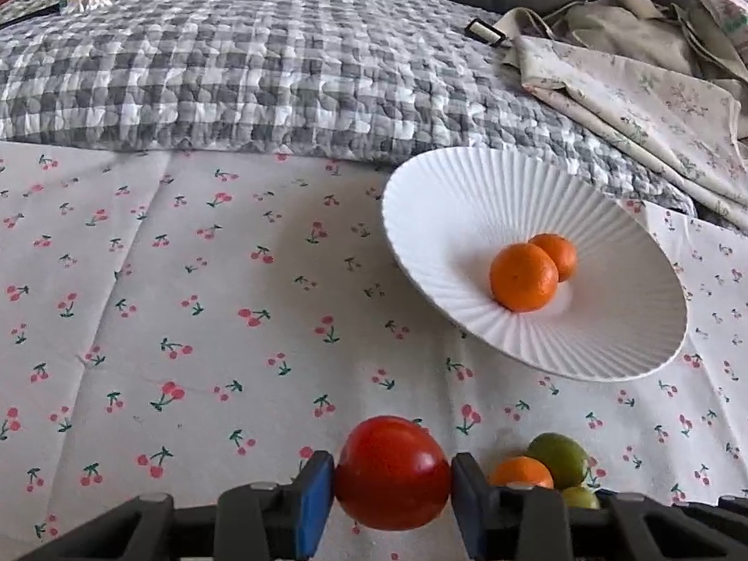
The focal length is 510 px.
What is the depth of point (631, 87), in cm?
51.1
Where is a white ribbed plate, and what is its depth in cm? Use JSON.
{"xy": [455, 206], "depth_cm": 33.5}
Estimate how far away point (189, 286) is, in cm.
27.1
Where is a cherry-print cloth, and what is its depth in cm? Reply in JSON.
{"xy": [127, 310], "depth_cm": 25.2}
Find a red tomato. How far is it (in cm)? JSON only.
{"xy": [392, 473], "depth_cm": 13.5}
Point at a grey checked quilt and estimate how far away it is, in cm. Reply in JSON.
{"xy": [210, 70], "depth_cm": 33.5}
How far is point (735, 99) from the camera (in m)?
0.488
